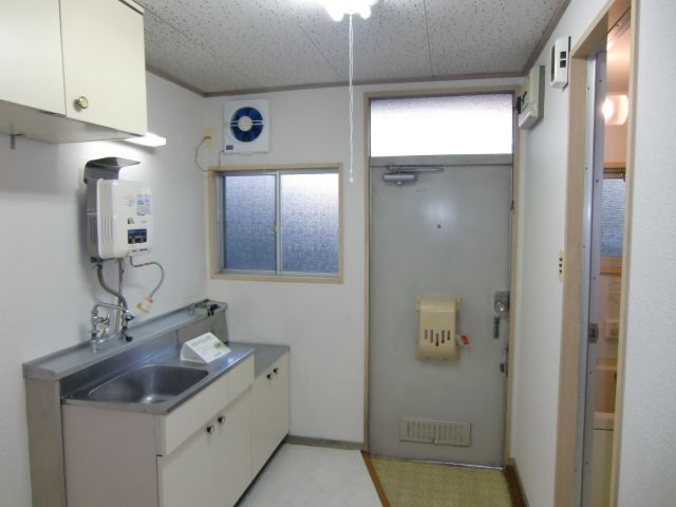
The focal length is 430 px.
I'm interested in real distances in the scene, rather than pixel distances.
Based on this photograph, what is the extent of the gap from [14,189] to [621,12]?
2.29 meters

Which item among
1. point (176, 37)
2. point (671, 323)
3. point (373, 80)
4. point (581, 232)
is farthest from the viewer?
point (373, 80)

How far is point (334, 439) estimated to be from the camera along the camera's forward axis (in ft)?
10.1

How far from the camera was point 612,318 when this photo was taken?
247cm

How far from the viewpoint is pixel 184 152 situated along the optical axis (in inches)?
115

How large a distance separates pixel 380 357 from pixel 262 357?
2.67ft

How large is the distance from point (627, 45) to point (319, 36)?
140 cm

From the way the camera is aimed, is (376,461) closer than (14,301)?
No

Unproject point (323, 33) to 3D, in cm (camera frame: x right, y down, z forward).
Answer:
(-7, -109, 212)

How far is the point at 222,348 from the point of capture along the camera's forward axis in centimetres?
248

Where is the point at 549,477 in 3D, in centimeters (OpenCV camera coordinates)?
(96, 102, 194)

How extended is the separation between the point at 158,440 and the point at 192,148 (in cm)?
199

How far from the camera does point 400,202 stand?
9.43ft

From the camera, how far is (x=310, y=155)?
2.98 m

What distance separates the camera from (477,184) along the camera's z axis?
277cm

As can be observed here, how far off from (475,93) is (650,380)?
7.22 ft

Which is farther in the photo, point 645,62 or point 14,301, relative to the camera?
point 14,301

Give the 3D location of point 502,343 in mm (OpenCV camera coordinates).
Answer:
(1083, 595, 2824)

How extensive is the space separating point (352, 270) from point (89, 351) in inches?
63.7

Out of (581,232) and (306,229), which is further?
(306,229)

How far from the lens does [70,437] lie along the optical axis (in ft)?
6.01

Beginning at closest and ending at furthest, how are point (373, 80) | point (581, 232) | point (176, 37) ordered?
point (581, 232) < point (176, 37) < point (373, 80)

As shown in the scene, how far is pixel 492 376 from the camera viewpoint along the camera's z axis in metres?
2.85
